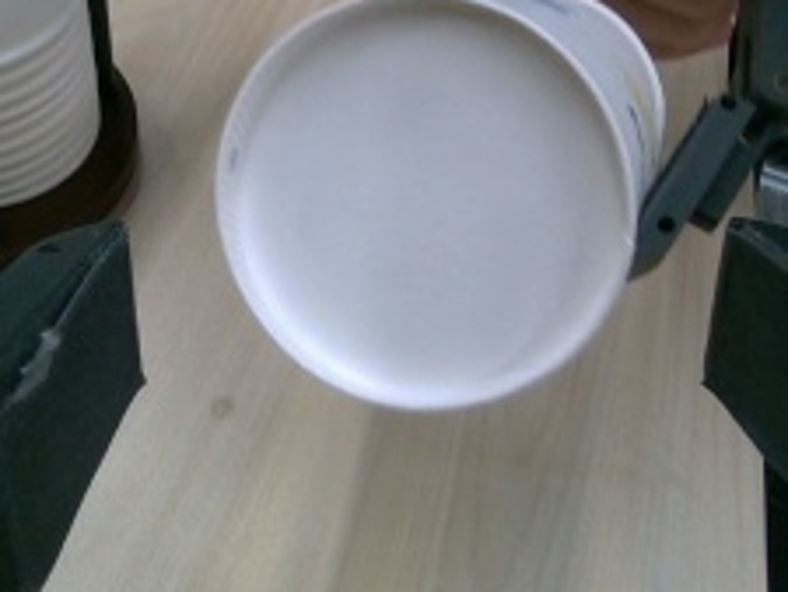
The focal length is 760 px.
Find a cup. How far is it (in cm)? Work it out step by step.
Location: (439, 155)
Edges: (217, 192), (638, 203)
Size in the image = sqrt((638 - 217)^2 + (203 - 192)^2) = 421 px
Physical size ≈ 5.2 cm
Distance = focal length * physical size / size in the image = 760 * 5.2 / 421 = 9.4 cm
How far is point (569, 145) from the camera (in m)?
0.088
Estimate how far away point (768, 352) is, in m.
0.077
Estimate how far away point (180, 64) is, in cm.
28.3
